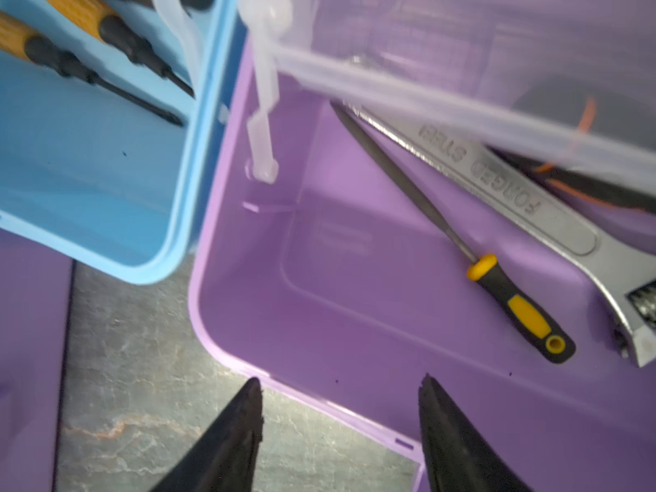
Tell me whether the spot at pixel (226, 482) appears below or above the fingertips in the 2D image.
Below.
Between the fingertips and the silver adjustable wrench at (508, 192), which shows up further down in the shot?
The fingertips.
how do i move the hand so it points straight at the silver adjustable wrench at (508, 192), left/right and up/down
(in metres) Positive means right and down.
0.089, -0.044
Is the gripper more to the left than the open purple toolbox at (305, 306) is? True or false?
False.
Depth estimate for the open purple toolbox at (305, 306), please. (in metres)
0.160
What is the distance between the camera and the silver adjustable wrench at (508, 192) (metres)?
0.145
